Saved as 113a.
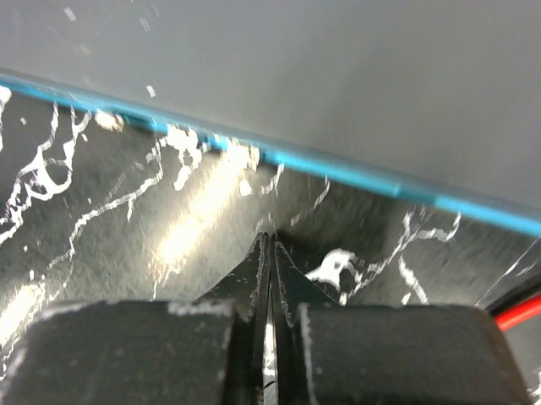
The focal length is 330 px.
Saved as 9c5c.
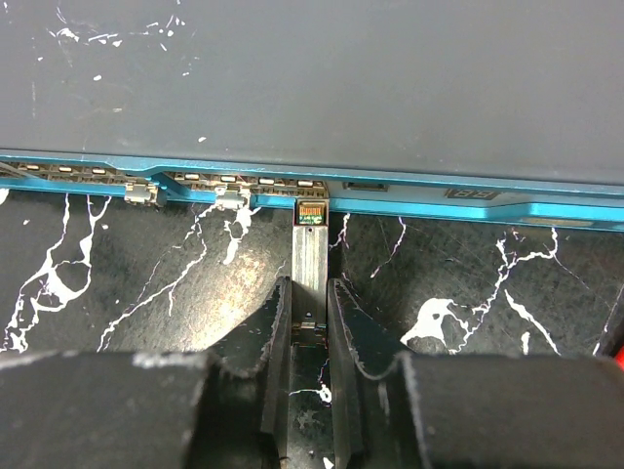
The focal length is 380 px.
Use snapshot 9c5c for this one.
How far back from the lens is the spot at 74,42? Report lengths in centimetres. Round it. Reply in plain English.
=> Maybe 13cm.
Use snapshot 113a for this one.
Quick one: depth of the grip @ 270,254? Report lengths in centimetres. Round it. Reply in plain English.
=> I'd say 12cm.
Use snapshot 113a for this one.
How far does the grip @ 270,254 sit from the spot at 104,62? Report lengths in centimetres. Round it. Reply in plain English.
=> About 10cm.
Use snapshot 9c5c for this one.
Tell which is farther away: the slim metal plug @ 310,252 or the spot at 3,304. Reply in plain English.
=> The farther one is the spot at 3,304.
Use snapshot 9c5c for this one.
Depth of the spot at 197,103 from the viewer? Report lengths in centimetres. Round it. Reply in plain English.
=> Around 12cm.
